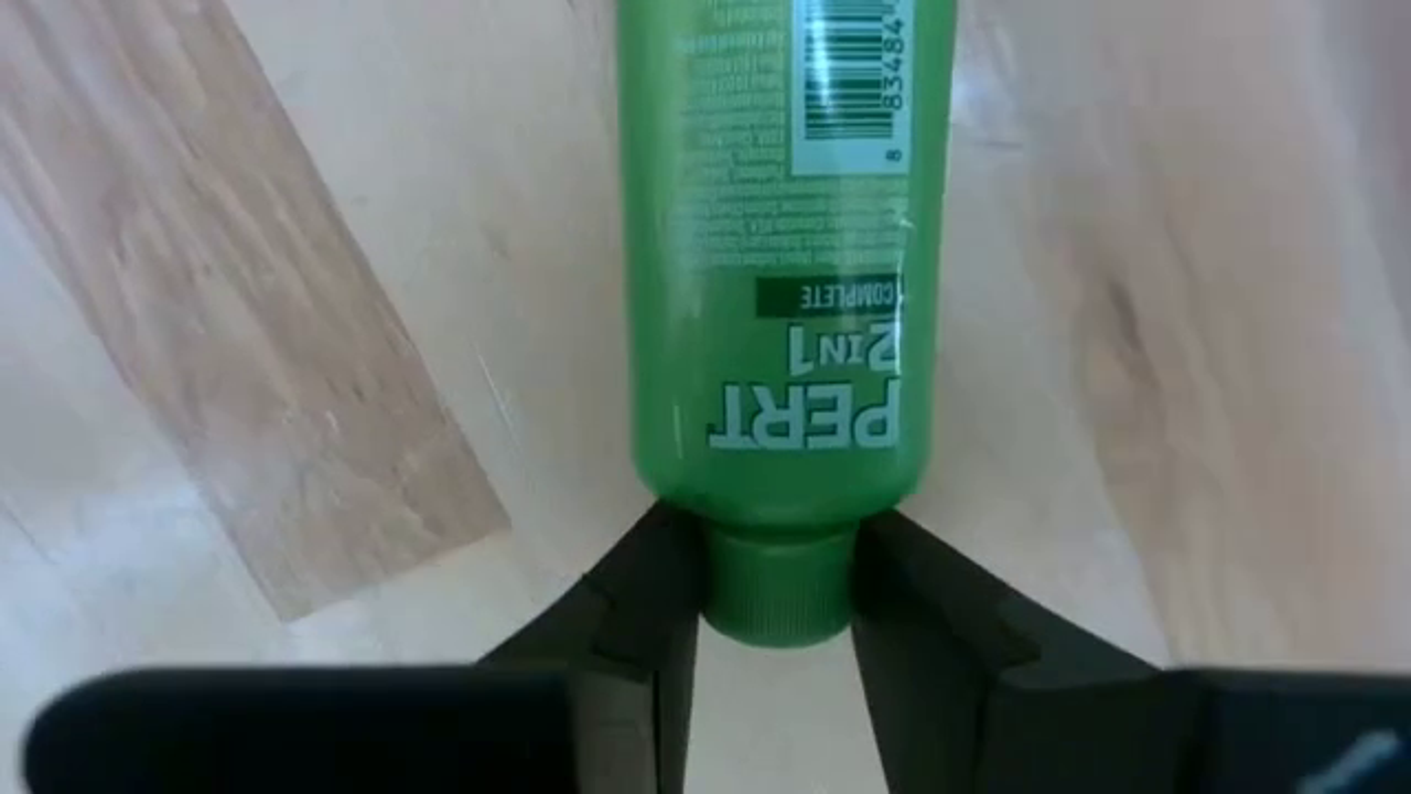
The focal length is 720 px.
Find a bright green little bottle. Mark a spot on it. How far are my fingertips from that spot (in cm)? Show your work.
Where the fingertips would meet: pixel (775, 522), depth ~ 10.9 cm
Bright green little bottle: pixel (796, 243), depth ~ 7.6 cm
Ahead = object depth - fingertip depth = 7.6 - 10.9 = -3.3 cm
Right of the fingertips ~ -0.1 cm
Down from the fingertips ~ -3.5 cm
Distance = sqrt(ahead**2 + right**2 + down**2) = sqrt((-3.3)**2 + (-0.1)**2 + (-3.5)**2) = 4.8 cm
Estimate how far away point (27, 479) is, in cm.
12.4
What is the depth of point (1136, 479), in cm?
11.0
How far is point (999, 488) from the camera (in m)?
0.112
